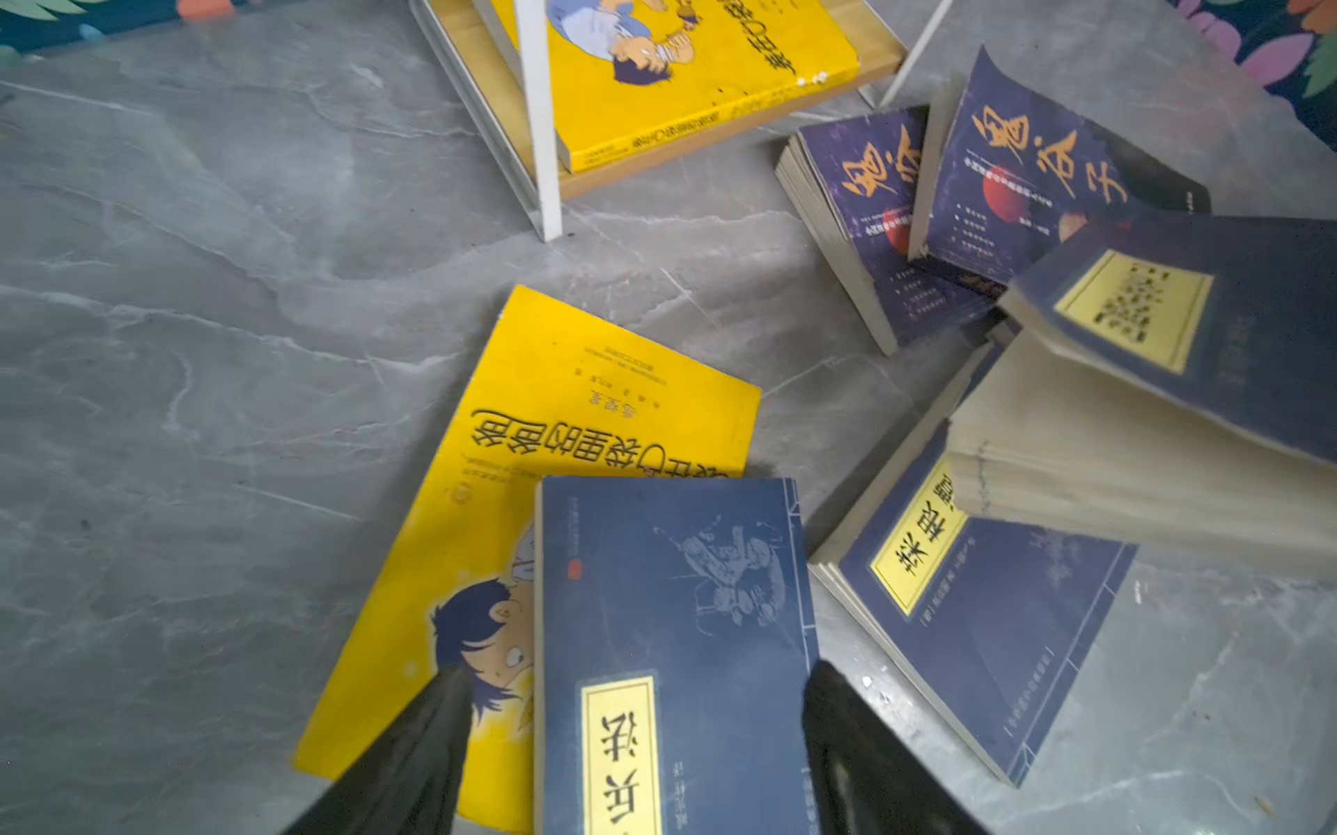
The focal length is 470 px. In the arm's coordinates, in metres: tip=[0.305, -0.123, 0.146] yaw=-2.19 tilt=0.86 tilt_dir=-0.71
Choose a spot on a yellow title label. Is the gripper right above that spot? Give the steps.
Yellow title label: pixel (620, 728)
Where the gripper would land: (611, 661)
Offset right in the image ≈ 0.005 m
Offset up in the image ≈ -0.022 m
Image right, in the arm's axes = (cos(yaw), sin(yaw)) = (cos(-2.19), sin(-2.19)) = (-0.580, -0.814)
Image up, in the arm's axes = (-sin(yaw), cos(yaw)) = (0.814, -0.580)
Move = offset right · image right + offset up · image up = 0.005 · (-0.580, -0.814) + (-0.022) · (0.814, -0.580) = (-0.021, 0.009) m
Target = tip + move = (0.305, -0.123) + (-0.021, 0.009) = (0.284, -0.114) m
Distance to move = √((-0.021)² + 0.009²) = 0.023 m
Lined up (within 0.02 m)? 0.023 ≥ 0.02, so no
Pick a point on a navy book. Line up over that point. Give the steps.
Navy book: pixel (675, 636)
Where the gripper would land: (611, 661)
Offset right in the image ≈ 0.027 m
Offset up in the image ≈ 0.008 m
Image right, in the arm's axes = (cos(yaw), sin(yaw)) = (cos(-2.19), sin(-2.19)) = (-0.580, -0.814)
Image up, in the arm's axes = (-sin(yaw), cos(yaw)) = (0.814, -0.580)
Move = offset right · image right + offset up · image up = 0.027 · (-0.580, -0.814) + 0.008 · (0.814, -0.580) = (-0.009, -0.027) m
Target = tip + move = (0.305, -0.123) + (-0.009, -0.027) = (0.296, -0.150) m
Distance to move = √((-0.009)² + (-0.027)²) = 0.028 m
Lined up to begin with (within 0.02 m)? 0.028 ≥ 0.02, so no
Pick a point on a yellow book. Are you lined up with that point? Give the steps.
Yellow book: pixel (661, 71)
Where the gripper would land: (611, 661)
Offset right in the image ≈ 0.023 m
Offset up in the image ≈ 0.294 m
Image right, in the arm's axes = (cos(yaw), sin(yaw)) = (cos(-2.19), sin(-2.19)) = (-0.580, -0.814)
Image up, in the arm's axes = (-sin(yaw), cos(yaw)) = (0.814, -0.580)
Move = offset right · image right + offset up · image up = 0.023 · (-0.580, -0.814) + 0.294 · (0.814, -0.580) = (0.226, -0.189) m
Target = tip + move = (0.305, -0.123) + (0.226, -0.189) = (0.531, -0.312) m
Distance to move = √(0.226² + (-0.189)²) = 0.295 m
Lined up (within 0.02 m)? 0.295 ≥ 0.02, so no
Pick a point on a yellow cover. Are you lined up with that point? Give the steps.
Yellow cover: pixel (582, 401)
Where the gripper would land: (611, 661)
Offset right in the image ≈ -0.016 m
Offset up in the image ≈ 0.110 m
Image right, in the arm's axes = (cos(yaw), sin(yaw)) = (cos(-2.19), sin(-2.19)) = (-0.580, -0.814)
Image up, in the arm's axes = (-sin(yaw), cos(yaw)) = (0.814, -0.580)
Move = offset right · image right + offset up · image up = -0.016 · (-0.580, -0.814) + 0.110 · (0.814, -0.580) = (0.099, -0.051) m
Target = tip + move = (0.305, -0.123) + (0.099, -0.051) = (0.404, -0.174) m
Distance to move = √(0.099² + (-0.051)²) = 0.111 m
Lined up (within 0.02 m)? 0.111 ≥ 0.02, so no
